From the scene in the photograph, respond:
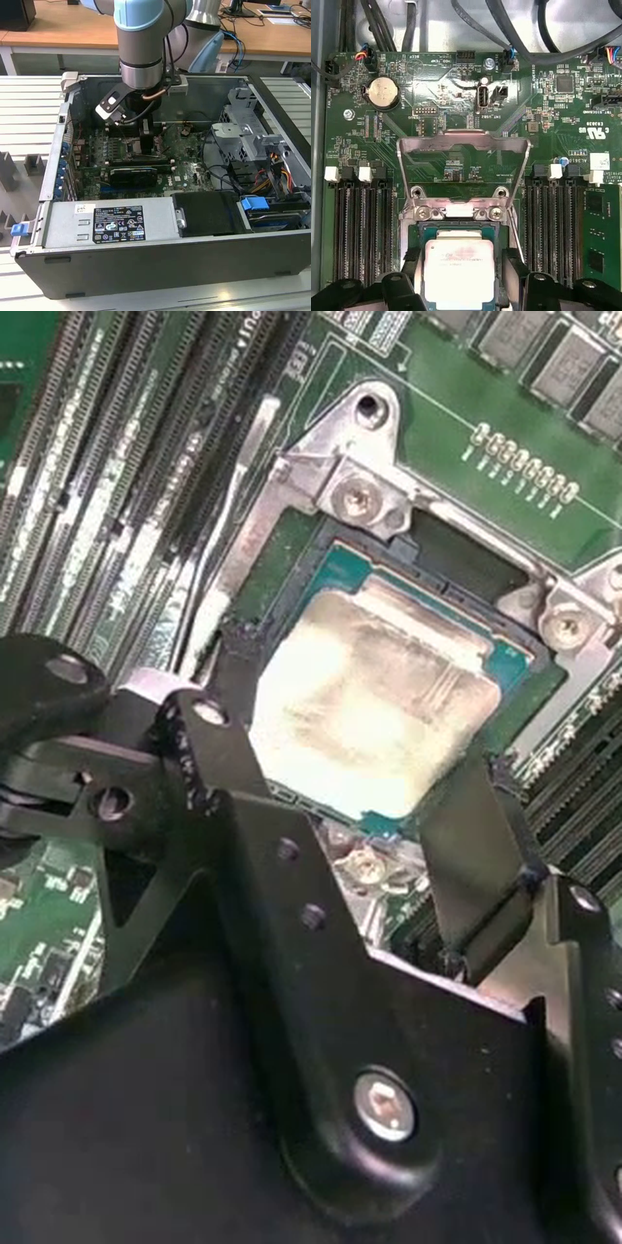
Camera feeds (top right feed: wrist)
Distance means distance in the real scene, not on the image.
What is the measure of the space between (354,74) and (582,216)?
17.6 cm

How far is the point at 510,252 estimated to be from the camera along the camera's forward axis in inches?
5.69

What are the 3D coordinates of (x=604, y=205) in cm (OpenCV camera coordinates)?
(7.8, 2.9, 15.0)

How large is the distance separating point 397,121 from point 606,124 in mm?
141

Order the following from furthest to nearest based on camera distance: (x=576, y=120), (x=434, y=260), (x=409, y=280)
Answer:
1. (x=576, y=120)
2. (x=434, y=260)
3. (x=409, y=280)

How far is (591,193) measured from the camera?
6.27 inches

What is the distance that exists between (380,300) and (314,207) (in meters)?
0.088

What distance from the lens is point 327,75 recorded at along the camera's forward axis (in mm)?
151

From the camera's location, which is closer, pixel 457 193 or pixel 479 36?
pixel 457 193

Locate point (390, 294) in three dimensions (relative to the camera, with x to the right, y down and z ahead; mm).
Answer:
(-28, 52, 92)

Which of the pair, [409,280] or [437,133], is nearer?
[409,280]

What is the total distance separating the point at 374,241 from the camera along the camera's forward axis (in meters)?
0.161

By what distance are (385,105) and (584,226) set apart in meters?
0.147

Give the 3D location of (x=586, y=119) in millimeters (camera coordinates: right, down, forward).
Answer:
(81, -24, 179)

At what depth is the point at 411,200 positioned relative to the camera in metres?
0.165

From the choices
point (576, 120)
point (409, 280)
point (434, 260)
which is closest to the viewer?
point (409, 280)

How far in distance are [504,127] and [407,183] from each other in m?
0.075

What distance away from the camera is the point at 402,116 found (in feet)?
0.557

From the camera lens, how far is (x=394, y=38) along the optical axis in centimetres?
19.0

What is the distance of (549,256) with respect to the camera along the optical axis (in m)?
0.168

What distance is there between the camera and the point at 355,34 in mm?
187

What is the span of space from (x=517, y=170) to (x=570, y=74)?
76mm

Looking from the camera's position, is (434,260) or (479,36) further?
(479,36)
